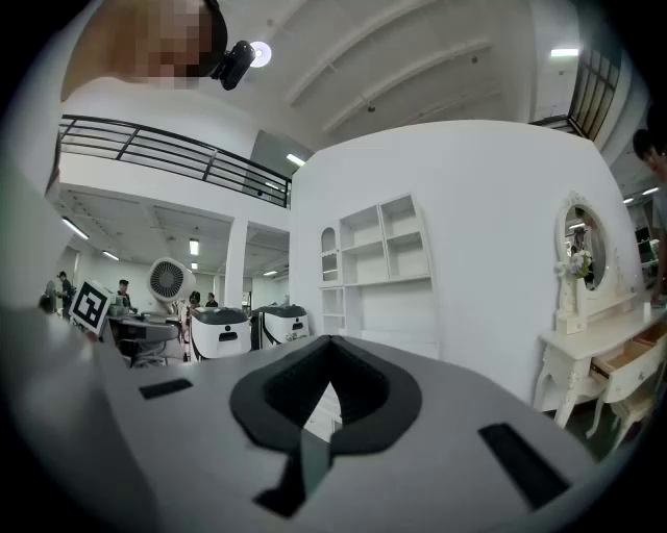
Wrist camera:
The surface at (442, 147) sits 1.11 metres from the camera.
The direct distance between the surface at (226, 232) and the surface at (306, 263) works out to 2.05 metres.
The distance from the camera to the surface at (306, 263) is 2.24 metres.
